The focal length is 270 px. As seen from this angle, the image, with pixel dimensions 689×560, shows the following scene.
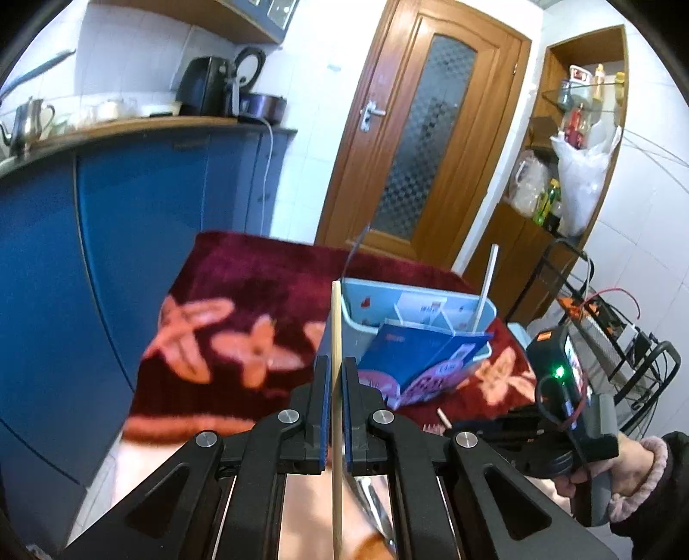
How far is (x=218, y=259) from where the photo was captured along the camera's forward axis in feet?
1.267

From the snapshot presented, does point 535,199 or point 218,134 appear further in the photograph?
point 535,199

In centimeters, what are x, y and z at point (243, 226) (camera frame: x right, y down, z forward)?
(-44.9, -31.8, 116.5)

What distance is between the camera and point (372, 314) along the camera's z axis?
0.864ft

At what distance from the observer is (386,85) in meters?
1.051

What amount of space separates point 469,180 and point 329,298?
132.1 centimetres

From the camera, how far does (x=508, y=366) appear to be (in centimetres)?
38.0

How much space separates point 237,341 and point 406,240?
140.4 cm

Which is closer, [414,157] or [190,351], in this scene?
[190,351]

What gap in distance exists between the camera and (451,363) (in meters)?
0.228

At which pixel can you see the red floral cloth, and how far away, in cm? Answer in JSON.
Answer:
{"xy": [241, 276], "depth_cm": 36.7}

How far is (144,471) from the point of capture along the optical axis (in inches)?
5.14

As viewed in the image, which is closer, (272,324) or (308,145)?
(272,324)

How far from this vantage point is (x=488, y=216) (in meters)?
1.261

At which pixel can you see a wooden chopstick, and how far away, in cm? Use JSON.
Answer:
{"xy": [336, 328], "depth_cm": 13.0}

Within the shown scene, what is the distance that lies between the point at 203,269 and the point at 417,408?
0.339 meters

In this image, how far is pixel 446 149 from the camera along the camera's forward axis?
47.29 inches

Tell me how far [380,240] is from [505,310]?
2.724ft

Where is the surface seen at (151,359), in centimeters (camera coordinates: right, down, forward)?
(-20.1, 7.0, 22.9)
